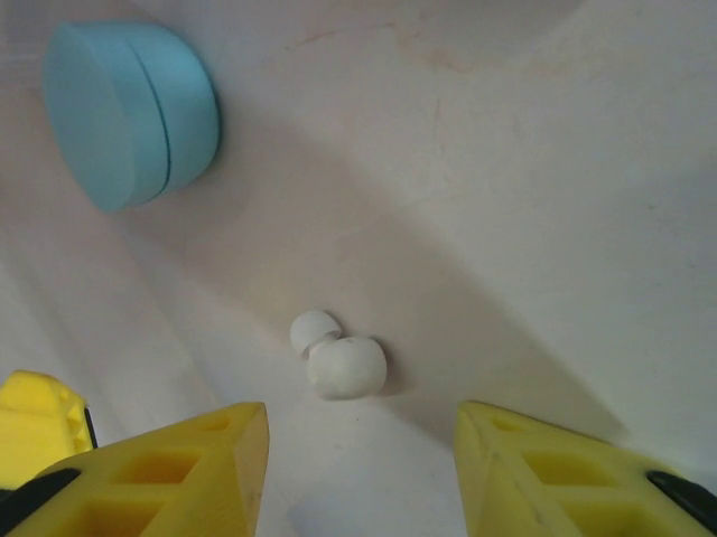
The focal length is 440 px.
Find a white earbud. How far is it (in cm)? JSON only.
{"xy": [347, 368], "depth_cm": 9.4}
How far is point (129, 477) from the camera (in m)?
0.067
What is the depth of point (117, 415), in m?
0.533
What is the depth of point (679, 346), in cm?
5.7
